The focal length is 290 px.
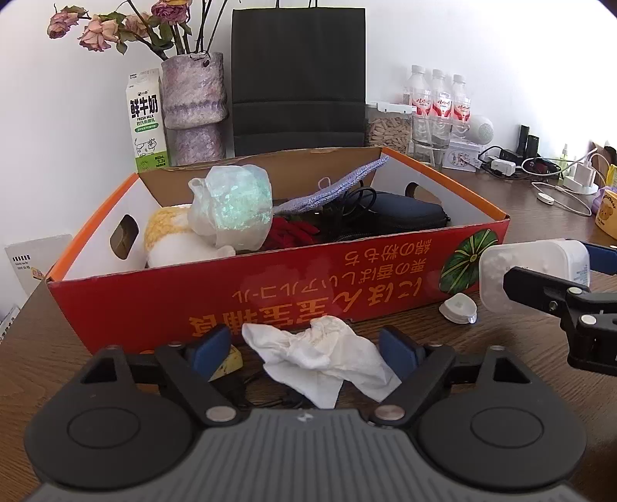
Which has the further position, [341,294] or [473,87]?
[473,87]

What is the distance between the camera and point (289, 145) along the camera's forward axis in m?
0.52

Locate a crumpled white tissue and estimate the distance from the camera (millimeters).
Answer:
[320,355], 132 millimeters

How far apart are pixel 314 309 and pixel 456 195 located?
17.7 cm

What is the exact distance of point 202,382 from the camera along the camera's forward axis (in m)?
0.07

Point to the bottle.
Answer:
(536,270)

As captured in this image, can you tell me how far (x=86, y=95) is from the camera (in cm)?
47.2

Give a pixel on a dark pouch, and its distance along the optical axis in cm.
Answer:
[405, 212], 23.5 cm

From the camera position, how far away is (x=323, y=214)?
0.778ft

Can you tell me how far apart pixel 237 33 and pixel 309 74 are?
16.0cm

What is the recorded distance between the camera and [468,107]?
55.5 cm

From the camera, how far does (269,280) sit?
0.15m

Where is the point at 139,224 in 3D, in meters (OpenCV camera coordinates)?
(-0.173, -0.035, 0.263)

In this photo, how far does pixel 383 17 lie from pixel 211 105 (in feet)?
1.45

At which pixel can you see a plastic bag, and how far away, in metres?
(231, 209), 0.175 metres

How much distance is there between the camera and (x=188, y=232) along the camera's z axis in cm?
20.3

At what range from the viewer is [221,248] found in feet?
0.62

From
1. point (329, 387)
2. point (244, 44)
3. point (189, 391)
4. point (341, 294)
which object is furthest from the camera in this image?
point (244, 44)

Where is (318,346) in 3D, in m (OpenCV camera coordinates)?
(0.006, 0.043, 0.137)

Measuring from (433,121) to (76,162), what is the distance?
2.906 ft

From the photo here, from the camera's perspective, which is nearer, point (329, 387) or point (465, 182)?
point (329, 387)
